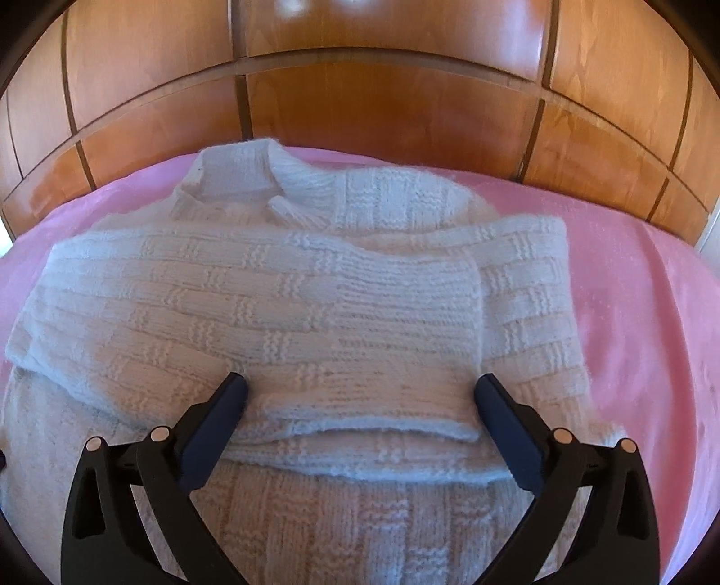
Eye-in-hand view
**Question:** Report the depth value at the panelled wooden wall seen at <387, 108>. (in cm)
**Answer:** about 27.5 centimeters

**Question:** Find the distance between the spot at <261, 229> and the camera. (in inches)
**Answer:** about 5.3 inches

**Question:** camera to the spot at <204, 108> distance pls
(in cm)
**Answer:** about 26.1 centimeters

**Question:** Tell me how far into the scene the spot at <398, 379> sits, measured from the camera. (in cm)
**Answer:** about 9.8 centimeters

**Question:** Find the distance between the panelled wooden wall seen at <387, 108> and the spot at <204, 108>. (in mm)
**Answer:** about 244 millimeters

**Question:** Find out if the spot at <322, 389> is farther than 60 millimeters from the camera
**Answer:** yep

